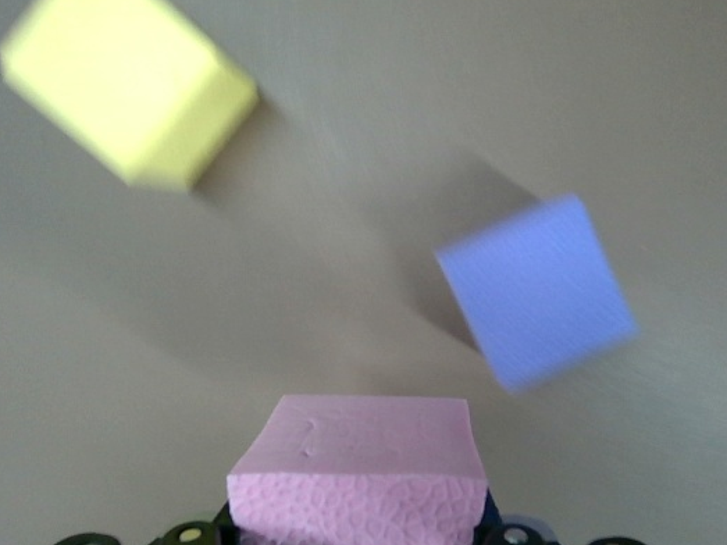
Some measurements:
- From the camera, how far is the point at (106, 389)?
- 29.3 cm.
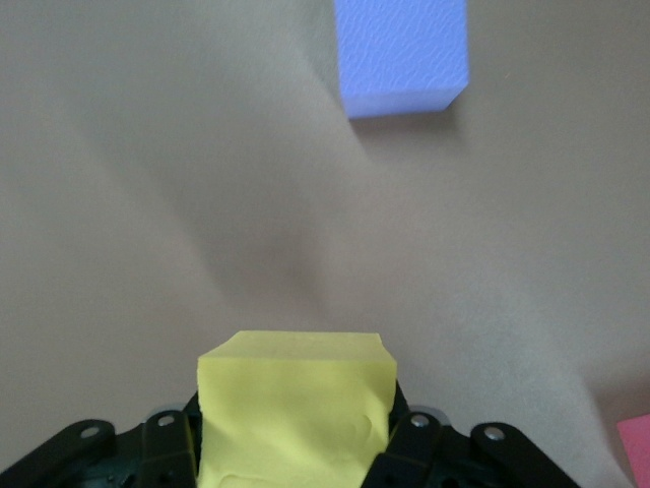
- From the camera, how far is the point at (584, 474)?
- 28.3 cm.
